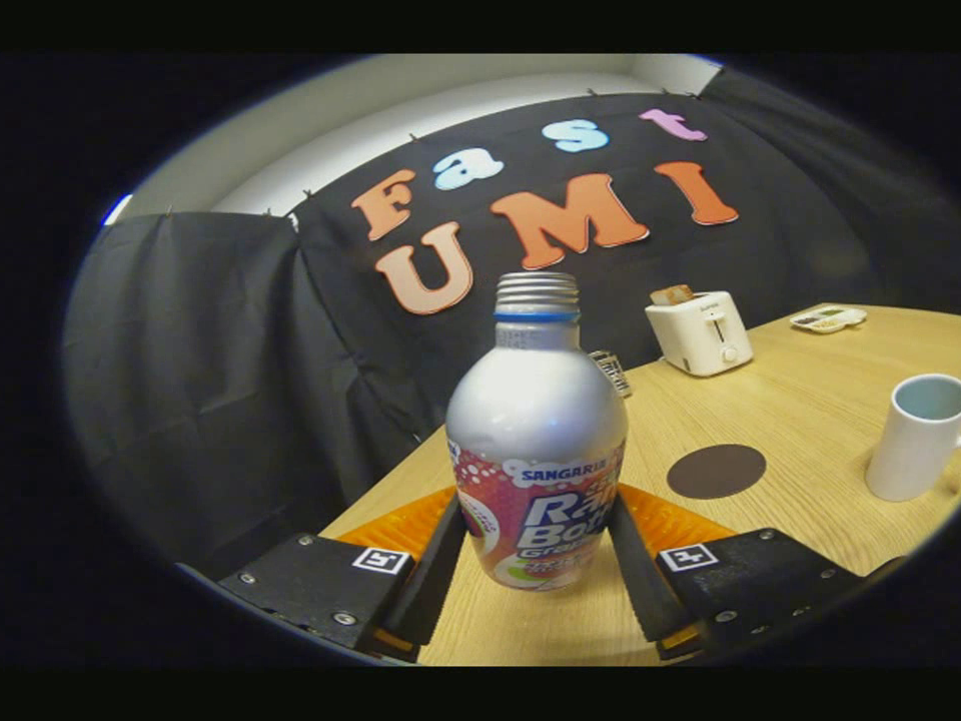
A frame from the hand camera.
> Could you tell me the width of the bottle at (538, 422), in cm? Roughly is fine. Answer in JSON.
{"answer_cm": 6}
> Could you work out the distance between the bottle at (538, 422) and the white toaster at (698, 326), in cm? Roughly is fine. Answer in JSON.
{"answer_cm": 50}
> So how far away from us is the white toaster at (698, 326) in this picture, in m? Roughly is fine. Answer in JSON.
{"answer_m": 0.49}
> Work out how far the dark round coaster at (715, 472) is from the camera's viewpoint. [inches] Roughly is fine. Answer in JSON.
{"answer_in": 11}
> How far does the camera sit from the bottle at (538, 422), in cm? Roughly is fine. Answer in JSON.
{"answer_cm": 9}
